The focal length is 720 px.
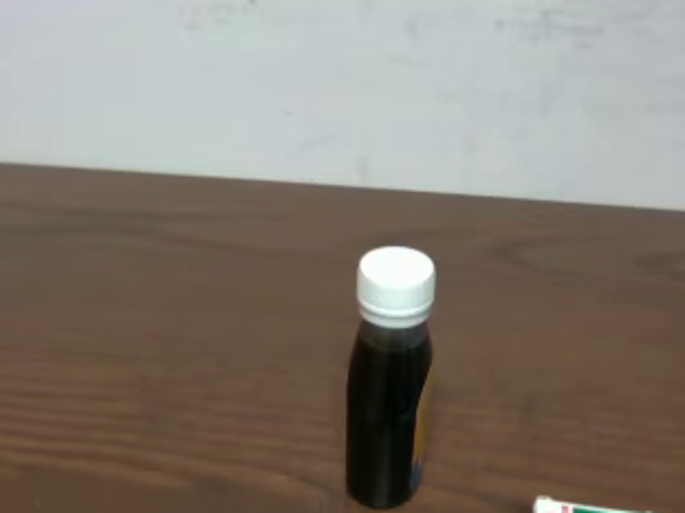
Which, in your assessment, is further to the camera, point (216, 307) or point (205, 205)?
point (205, 205)

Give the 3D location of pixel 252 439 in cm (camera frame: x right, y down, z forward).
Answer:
(-4.3, 9.0, 35.5)

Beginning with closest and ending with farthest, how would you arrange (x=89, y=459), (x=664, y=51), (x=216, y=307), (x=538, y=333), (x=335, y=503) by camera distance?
(x=335, y=503) → (x=89, y=459) → (x=538, y=333) → (x=216, y=307) → (x=664, y=51)

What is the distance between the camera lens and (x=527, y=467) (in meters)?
0.332

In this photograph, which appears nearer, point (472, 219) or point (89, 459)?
point (89, 459)

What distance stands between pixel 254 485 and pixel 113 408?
0.314ft

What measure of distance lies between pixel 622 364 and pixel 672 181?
251 millimetres

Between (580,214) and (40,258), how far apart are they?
16.31 inches

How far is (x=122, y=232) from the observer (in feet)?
1.829

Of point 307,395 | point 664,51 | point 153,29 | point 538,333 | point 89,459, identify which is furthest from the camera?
point 153,29

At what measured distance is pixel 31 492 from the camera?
1.077ft

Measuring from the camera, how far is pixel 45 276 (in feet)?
1.644

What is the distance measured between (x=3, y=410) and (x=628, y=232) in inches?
17.76

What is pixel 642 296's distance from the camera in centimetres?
47.2

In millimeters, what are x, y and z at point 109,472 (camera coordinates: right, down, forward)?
(-106, 100, 338)

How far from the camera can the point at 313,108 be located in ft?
1.991

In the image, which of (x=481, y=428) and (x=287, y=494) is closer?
(x=287, y=494)

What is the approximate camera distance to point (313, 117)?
0.610m

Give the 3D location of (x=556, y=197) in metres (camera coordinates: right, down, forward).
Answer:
(0.186, -0.052, 0.608)

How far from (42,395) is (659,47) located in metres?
0.487

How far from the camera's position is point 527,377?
394 mm

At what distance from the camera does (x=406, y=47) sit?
1.869ft

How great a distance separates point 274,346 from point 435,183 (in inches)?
10.13
